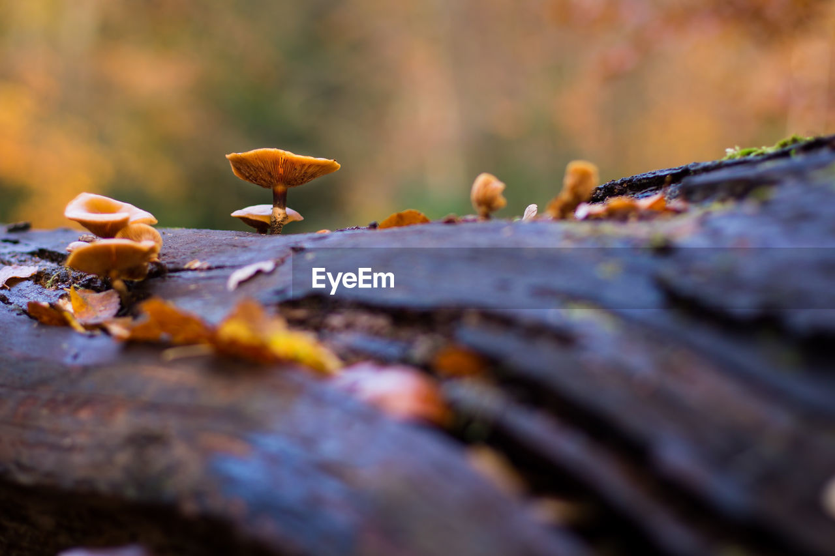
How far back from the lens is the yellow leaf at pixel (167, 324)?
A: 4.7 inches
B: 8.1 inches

B

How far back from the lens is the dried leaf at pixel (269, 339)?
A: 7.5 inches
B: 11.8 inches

A

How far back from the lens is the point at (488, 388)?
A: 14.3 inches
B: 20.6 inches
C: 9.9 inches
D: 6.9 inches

D

